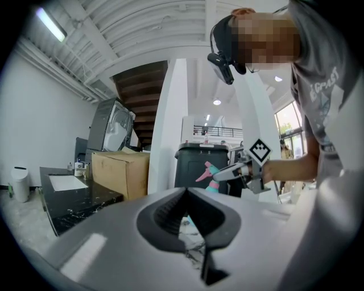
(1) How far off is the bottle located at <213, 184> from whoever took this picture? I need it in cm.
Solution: 25 centimeters
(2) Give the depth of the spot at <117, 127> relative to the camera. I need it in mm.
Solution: 1135 millimeters
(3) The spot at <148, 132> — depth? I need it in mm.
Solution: 2540 millimeters
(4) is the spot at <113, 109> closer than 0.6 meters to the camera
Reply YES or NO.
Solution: NO
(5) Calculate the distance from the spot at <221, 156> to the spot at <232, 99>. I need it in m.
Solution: 6.72 meters
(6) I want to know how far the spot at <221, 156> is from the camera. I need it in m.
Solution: 0.79 meters
